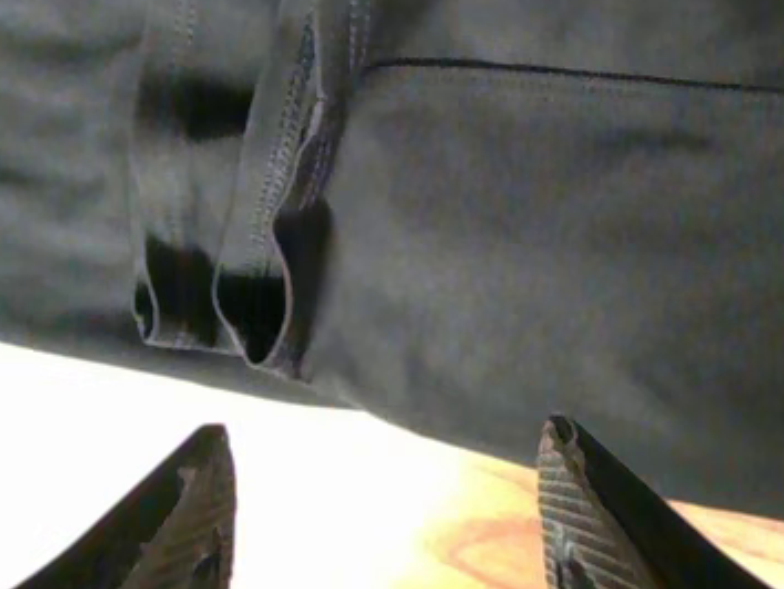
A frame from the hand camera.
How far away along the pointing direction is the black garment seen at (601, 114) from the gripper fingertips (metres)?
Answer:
Along where the gripper points, the separation between its tips and the black garment seen at (601, 114) is 0.099 metres.
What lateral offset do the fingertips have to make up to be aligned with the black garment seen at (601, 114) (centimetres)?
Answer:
In the left-right direction, the black garment seen at (601, 114) is displaced from the claw by 5.3 centimetres to the right.
